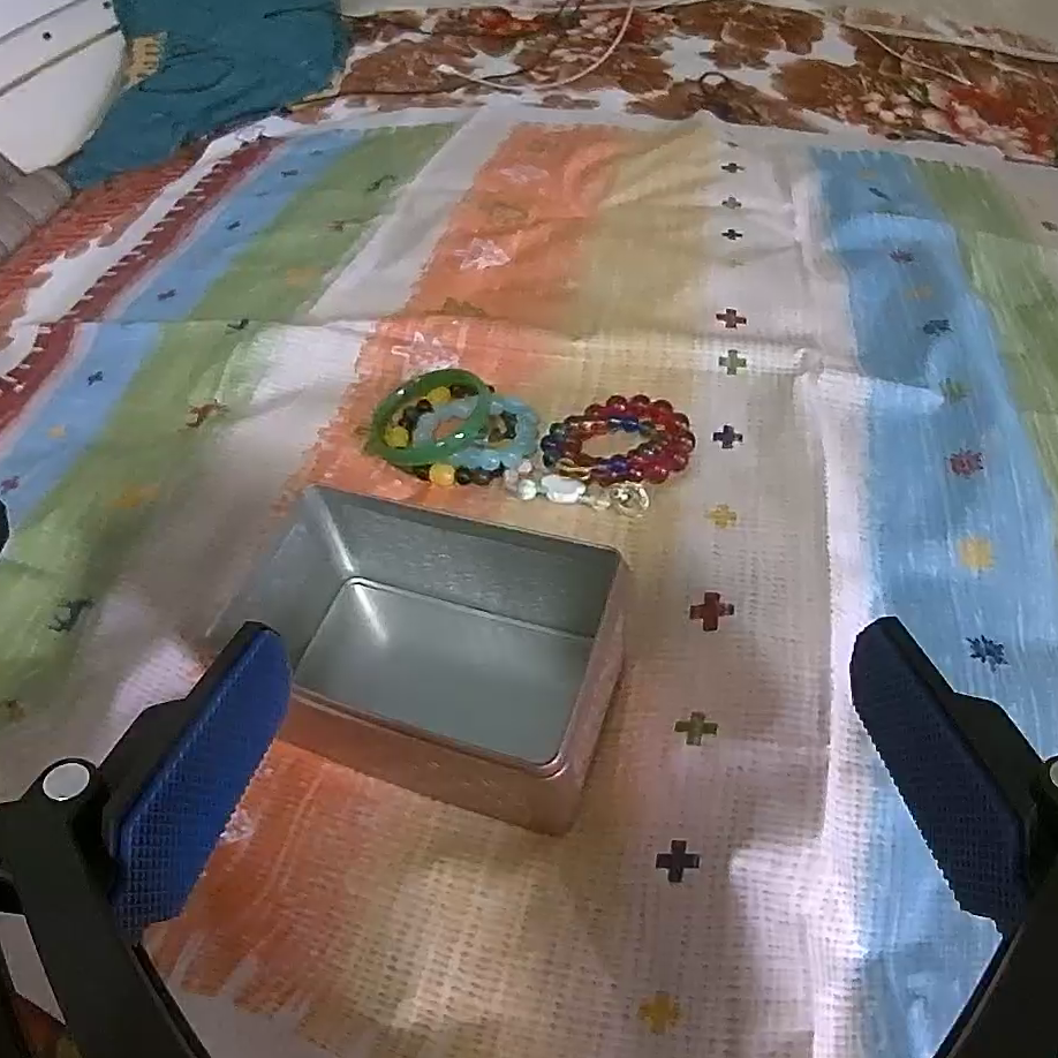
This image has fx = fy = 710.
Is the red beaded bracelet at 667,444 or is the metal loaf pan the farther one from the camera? the red beaded bracelet
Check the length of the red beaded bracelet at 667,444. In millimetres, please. 82 mm
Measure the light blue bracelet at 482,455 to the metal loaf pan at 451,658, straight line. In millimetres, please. 116 mm
